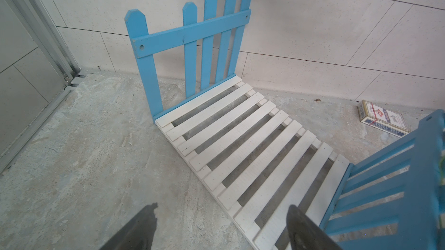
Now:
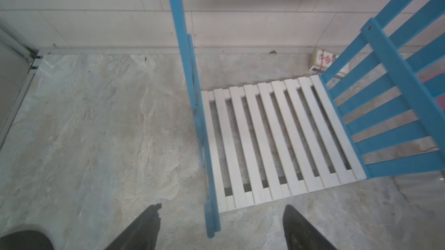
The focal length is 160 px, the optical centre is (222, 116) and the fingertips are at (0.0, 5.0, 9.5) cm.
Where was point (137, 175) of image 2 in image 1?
[183, 228]
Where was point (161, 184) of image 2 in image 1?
[215, 246]
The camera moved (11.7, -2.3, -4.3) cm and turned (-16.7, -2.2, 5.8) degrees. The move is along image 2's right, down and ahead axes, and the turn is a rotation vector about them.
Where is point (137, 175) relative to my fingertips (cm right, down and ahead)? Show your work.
Same point in image 1: (183, 228)
Lens distortion: small
Corrected for the turn = (183, 228) rotated by (16.7, 2.2, -5.8) degrees = (202, 171)
Shift in x = 202 - 137 = 65 px
Pixels from centre = 202 - 222 = -20 px
Depth = (focal length * move right - pixels from centre * move ahead) / shift = (160 * 11.7 - (-20) * (-4.3)) / 65 = (1872 - 86) / 65 = 1786 / 65 = 27.5 cm
Right of the camera: about -14.5 cm
Down from the camera: about 9.3 cm
Offset = (right, down, depth) - fingertips = (-14.5, 9.3, 27.5) - (0.0, 5.0, 9.5) = (-14.5, 4.3, 18.0) cm
Between the fingers? no
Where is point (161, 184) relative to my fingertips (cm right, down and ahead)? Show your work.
Same point in image 1: (215, 246)
Lens distortion: small
Corrected for the turn = (215, 246) rotated by (16.7, 2.2, -5.8) degrees = (231, 182)
Shift in x = 231 - 161 = 70 px
Pixels from centre = 231 - 222 = 9 px
Depth = (focal length * move right - pixels from centre * move ahead) / shift = (160 * 11.7 - 9 * (-4.3)) / 70 = (1872 - (-38.7)) / 70 = 1910.7 / 70 = 27.3 cm
Right of the camera: about -10.4 cm
Down from the camera: about 10.7 cm
Offset = (right, down, depth) - fingertips = (-10.4, 10.7, 27.3) - (0.0, 5.0, 9.5) = (-10.4, 5.7, 17.8) cm
Between the fingers? no
